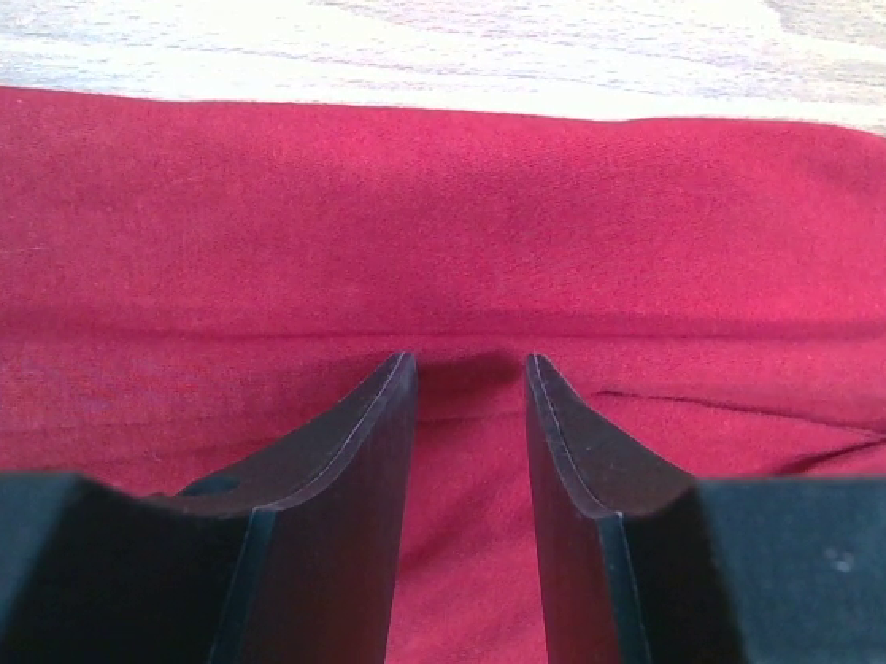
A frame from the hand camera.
Query: does the tool need to go right to center on the red cloth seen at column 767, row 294
Result: yes
Query: What distance along the pointing axis separates the jaws from the red cloth?
Result: about 38 millimetres
